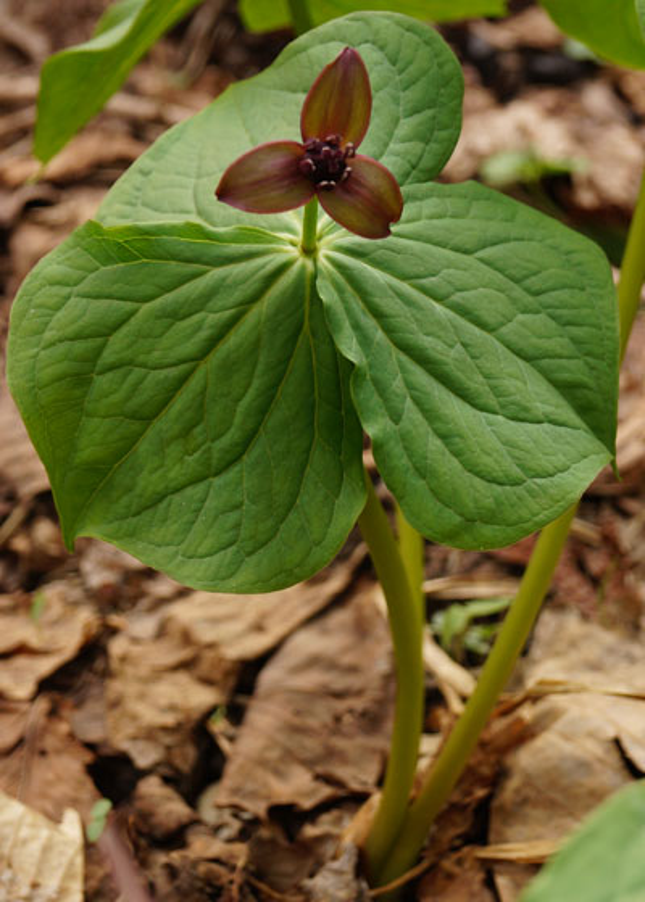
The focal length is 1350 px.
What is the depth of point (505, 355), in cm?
41.8
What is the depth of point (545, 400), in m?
0.417
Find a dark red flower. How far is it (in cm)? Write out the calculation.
Pixel: (321, 160)
Edges: (274, 211), (371, 94)
Apparent size = sqrt((371 - 274)^2 + (211 - 94)^2) = 152 px
Physical size: about 4.3 cm
Distance from the camera = focal length * physical size / apparent size = 1350 * 4.3 / 152 = 38.2 cm
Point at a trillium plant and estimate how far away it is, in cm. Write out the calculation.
Pixel: (324, 355)
Edges: (241, 84), (415, 857)
Apparent size = sqrt((415 - 241)^2 + (857 - 84)^2) = 792 px
Physical size: about 24.4 cm
Distance from the camera = focal length * physical size / apparent size = 1350 * 24.4 / 792 = 41.6 cm
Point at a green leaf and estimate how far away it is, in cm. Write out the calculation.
Pixel: (189, 403)
Edges: (70, 239), (315, 570)
Apparent size = sqrt((315 - 70)^2 + (570 - 239)^2) = 412 px
Physical size: about 12.7 cm
Distance from the camera = focal length * physical size / apparent size = 1350 * 12.7 / 412 = 41.6 cm
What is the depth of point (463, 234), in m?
0.425
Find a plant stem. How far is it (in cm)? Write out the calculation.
Pixel: (403, 680)
Edges: (368, 477), (381, 867)
Apparent size = sqrt((381 - 368)^2 + (867 - 477)^2) = 390 px
Physical size: about 14.0 cm
Distance from the camera = focal length * physical size / apparent size = 1350 * 14.0 / 390 = 48.5 cm
